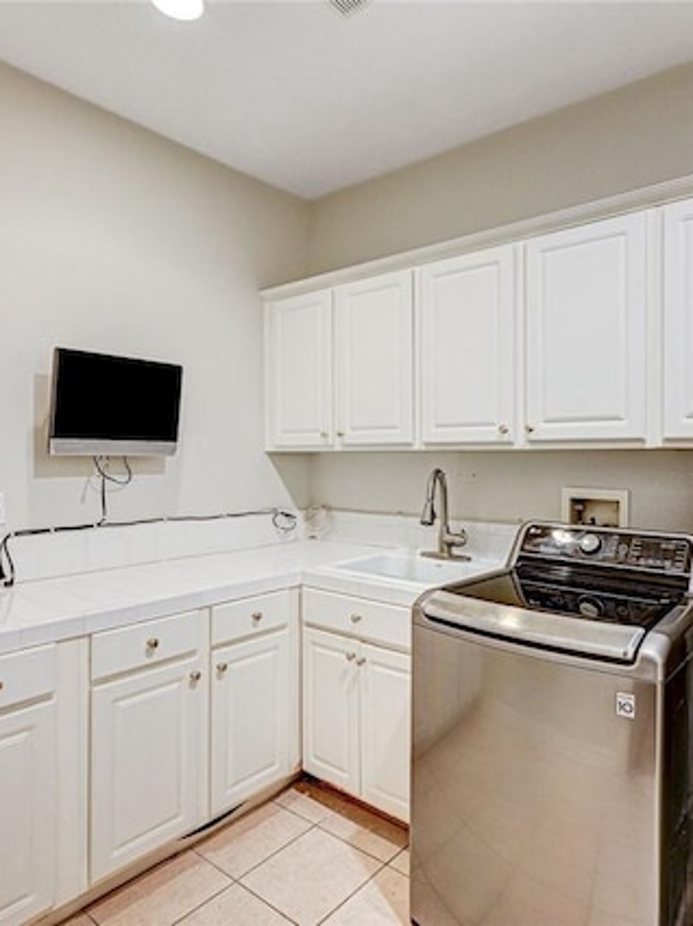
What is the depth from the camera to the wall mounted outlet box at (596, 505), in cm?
227.4
